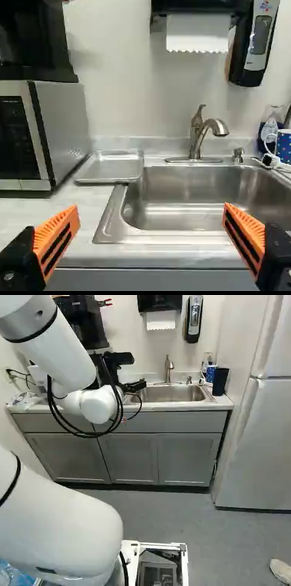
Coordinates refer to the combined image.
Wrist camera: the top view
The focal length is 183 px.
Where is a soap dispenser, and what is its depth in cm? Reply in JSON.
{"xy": [259, 41], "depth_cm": 67.1}
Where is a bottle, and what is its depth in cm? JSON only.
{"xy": [270, 121], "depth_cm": 79.6}
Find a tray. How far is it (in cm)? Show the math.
Position in the image: (109, 167)
Edge pixels: (81, 168), (143, 165)
Size in the image = √((143 - 81)² + (168 - 165)²) = 62 px
Physical size ≈ 25.0 cm
Distance = focal length · physical size / size in the image = 183 · 25.0 / 62 = 73.8 cm
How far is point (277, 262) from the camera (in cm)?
10.9
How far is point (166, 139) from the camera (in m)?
0.896
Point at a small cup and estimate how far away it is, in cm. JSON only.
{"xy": [288, 146], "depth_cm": 73.0}
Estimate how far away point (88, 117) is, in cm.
88.1
